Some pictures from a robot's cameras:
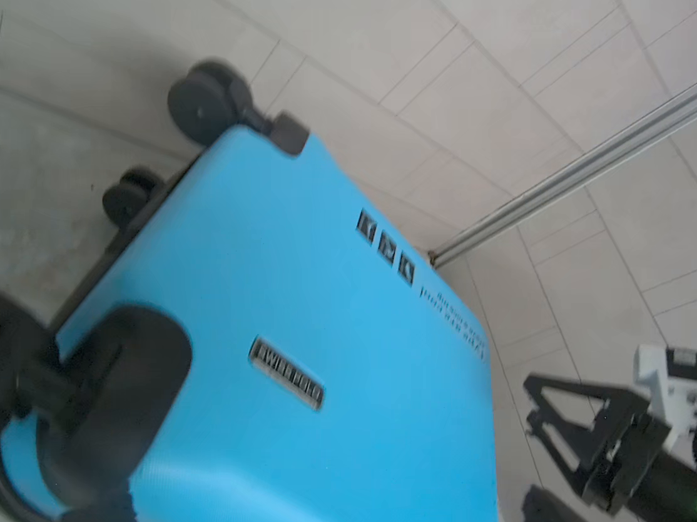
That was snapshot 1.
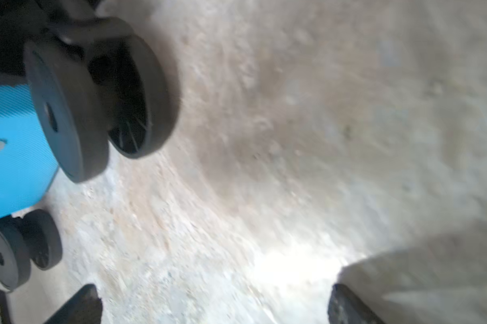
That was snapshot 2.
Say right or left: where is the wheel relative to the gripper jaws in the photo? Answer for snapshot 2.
left

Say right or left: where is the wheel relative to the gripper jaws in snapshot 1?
left

